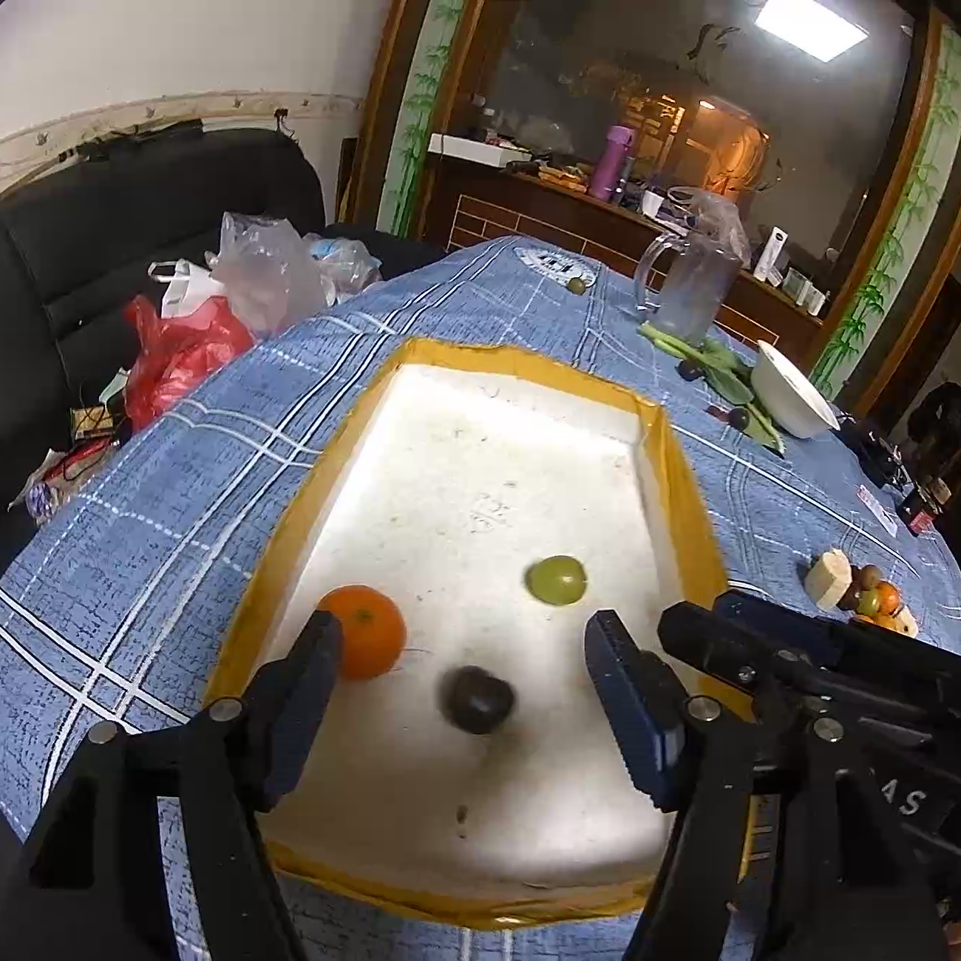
Check whether the green grape at (555, 582) measures more than 5 centimeters from side to side.

No.

Which is more close to camera, the white bowl or the green grape at (555, 582)?

The closer one is the green grape.

